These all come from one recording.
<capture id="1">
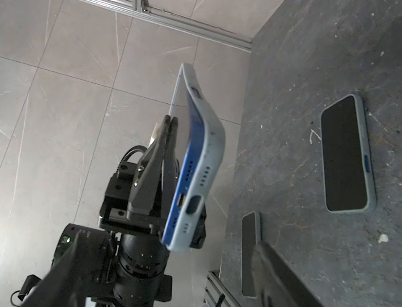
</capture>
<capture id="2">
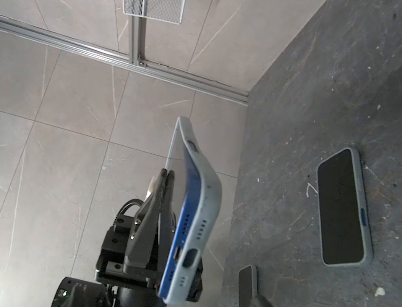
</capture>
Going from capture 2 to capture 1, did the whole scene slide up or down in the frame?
Up
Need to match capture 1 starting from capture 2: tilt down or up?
Down
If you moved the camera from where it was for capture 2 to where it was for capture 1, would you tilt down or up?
Down
